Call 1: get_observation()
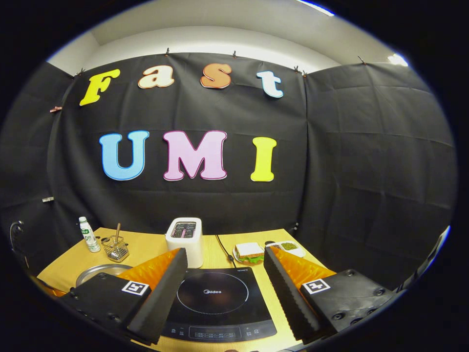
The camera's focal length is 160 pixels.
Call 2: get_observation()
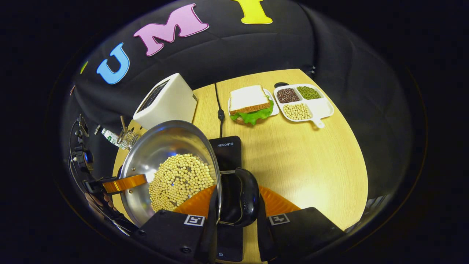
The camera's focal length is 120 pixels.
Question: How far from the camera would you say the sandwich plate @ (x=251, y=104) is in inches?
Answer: That's 11 inches.

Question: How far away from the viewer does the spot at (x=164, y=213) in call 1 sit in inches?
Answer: About 33 inches.

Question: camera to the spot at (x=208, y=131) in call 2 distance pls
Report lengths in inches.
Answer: That's 13 inches.

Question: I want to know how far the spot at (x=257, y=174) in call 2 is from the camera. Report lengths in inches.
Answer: The spot at (x=257, y=174) in call 2 sits about 9 inches away.

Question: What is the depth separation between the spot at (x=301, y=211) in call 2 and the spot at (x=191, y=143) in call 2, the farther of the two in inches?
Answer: It's 6 inches farther away.

